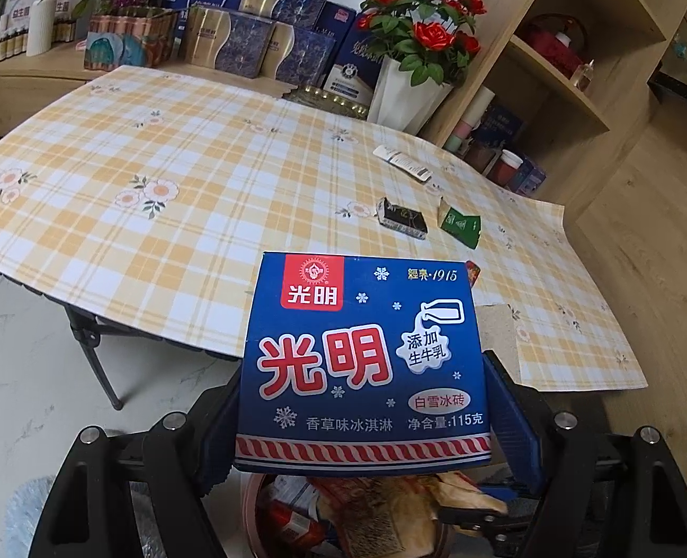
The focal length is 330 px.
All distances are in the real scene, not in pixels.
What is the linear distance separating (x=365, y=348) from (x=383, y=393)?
17mm

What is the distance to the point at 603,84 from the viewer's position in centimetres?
59.7

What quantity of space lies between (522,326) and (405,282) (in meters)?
0.34

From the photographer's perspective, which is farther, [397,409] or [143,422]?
[143,422]

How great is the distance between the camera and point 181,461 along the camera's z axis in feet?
0.20

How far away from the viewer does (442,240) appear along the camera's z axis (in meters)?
0.44

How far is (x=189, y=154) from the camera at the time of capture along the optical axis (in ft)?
1.15

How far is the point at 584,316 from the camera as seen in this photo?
49.2 cm

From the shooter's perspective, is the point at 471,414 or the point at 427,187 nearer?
the point at 471,414

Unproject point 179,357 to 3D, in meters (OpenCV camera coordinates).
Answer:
(-0.377, 0.179, 0.664)

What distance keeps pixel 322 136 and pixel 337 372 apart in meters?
0.50

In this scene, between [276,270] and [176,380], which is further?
[176,380]

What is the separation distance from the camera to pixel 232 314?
0.24 metres

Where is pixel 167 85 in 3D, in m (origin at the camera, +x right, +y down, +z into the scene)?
(-0.335, -0.351, 0.462)

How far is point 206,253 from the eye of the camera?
10.55 inches

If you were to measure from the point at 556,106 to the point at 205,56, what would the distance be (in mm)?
1079

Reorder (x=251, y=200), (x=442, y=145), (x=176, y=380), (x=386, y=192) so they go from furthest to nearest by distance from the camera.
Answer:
1. (x=442, y=145)
2. (x=176, y=380)
3. (x=386, y=192)
4. (x=251, y=200)

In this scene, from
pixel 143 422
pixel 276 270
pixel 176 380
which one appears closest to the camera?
pixel 276 270

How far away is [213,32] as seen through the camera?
604mm

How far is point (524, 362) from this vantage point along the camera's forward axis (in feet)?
1.10

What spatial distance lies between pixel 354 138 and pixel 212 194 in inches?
13.54

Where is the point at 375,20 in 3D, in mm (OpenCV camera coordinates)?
(54, -517, 499)

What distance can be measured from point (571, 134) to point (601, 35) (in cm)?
42.1
